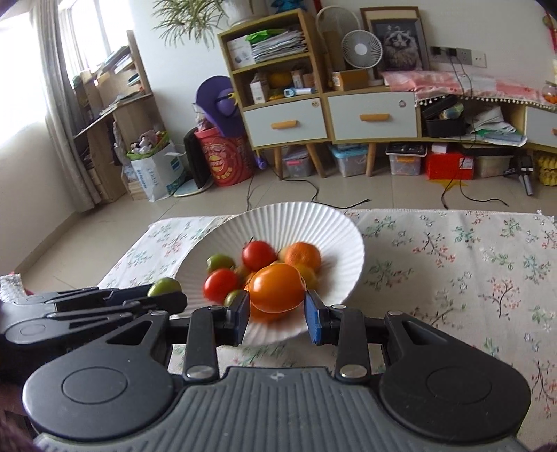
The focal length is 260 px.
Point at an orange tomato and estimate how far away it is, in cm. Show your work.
Position in the image: (277, 288)
Edges: (268, 266), (284, 312)
Apparent span = sqrt((284 - 268)^2 + (312 - 266)^2) = 49 px
Real span: about 2.7 cm
Depth = focal length * real span / apparent span = 260 * 2.7 / 49 = 14.3 cm
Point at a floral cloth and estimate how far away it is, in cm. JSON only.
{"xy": [470, 261], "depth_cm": 23.7}
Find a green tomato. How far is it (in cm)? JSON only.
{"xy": [164, 286], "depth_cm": 19.0}
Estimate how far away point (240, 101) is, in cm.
107.9
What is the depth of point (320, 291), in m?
0.236
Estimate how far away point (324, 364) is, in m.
0.200
